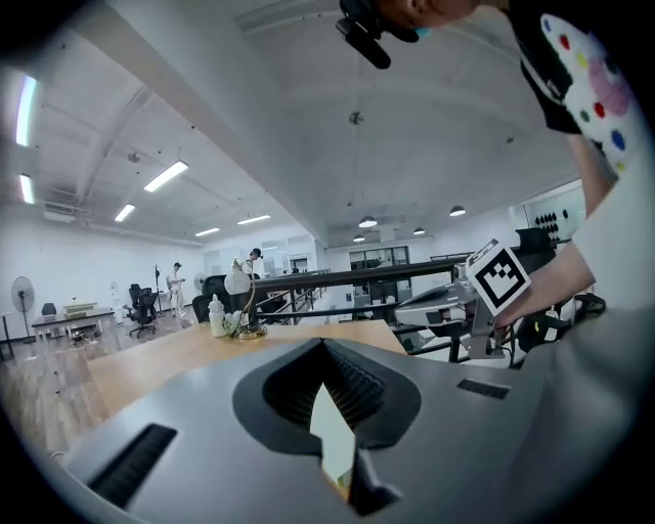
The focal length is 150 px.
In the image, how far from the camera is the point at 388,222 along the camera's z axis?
6.595 meters

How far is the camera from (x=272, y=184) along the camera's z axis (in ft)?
5.973

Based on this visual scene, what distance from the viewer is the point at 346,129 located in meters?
2.381

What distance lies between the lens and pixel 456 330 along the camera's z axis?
0.185 metres

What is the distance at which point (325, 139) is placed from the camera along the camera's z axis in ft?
8.559

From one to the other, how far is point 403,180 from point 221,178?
5.164 meters

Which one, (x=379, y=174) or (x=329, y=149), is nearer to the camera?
(x=329, y=149)

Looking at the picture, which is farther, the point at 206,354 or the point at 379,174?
the point at 379,174

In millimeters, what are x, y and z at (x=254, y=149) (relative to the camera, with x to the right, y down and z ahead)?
(-695, -1111, 1238)

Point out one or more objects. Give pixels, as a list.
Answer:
- folder (334, 435)

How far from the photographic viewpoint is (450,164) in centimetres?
317.4

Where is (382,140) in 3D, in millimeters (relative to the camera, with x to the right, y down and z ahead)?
(1208, -2592, 2656)

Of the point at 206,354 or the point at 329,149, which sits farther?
the point at 329,149

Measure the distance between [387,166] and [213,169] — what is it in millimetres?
4312

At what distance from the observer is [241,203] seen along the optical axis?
15.142 ft

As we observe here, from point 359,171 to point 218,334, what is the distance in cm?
442.2

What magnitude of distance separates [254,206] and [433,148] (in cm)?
559.2

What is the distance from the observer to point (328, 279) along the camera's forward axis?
920mm
